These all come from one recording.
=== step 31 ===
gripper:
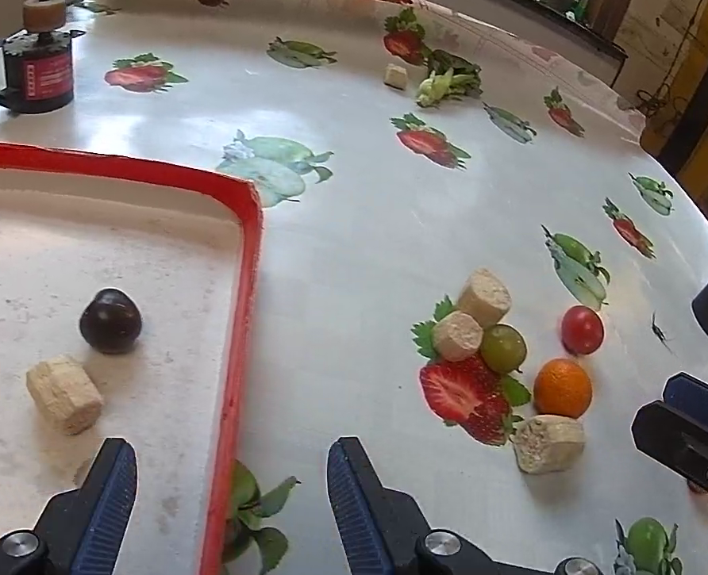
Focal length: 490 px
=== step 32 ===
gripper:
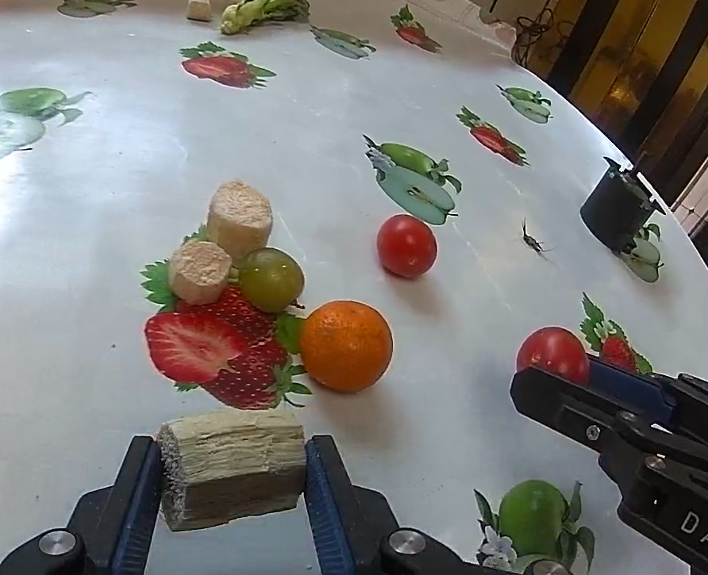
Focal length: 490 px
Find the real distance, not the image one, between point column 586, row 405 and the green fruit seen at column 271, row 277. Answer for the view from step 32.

0.131 metres

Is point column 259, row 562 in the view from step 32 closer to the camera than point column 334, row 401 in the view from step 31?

yes

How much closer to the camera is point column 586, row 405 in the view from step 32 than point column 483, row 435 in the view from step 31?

0.081 metres

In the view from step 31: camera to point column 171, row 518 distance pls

0.159 metres

